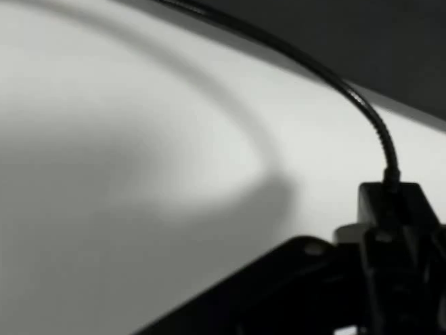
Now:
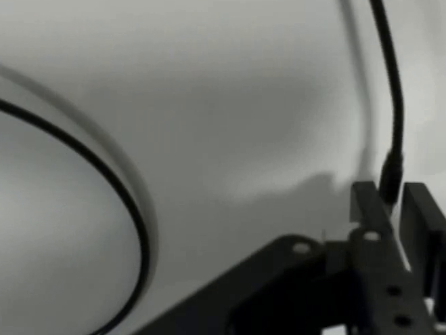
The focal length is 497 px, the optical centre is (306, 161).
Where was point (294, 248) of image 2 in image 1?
on the gripper
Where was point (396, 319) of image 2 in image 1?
on the gripper
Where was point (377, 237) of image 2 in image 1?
on the gripper
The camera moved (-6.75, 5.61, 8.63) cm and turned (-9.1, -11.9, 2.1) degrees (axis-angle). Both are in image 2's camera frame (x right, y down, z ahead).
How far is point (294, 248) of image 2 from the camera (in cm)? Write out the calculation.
In image 1: it moves with the camera, so can't triangulate
Depth by eye ~ 11.9 cm
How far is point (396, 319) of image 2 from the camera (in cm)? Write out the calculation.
In image 1: it moves with the camera, so can't triangulate
Depth by eye ~ 8.9 cm
